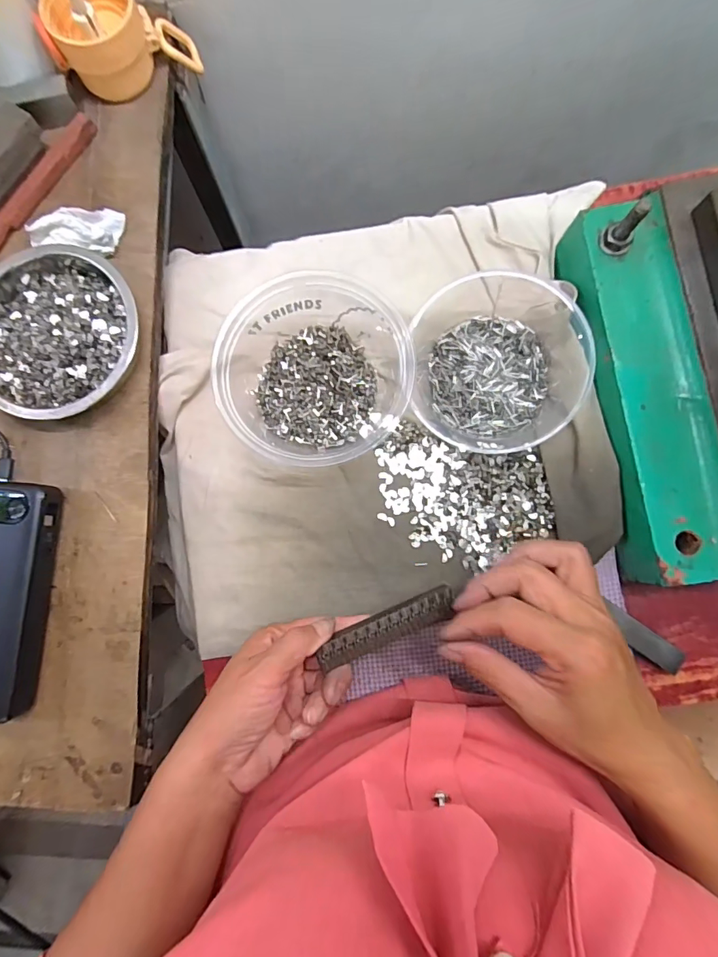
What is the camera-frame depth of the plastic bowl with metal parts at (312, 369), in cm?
34.3
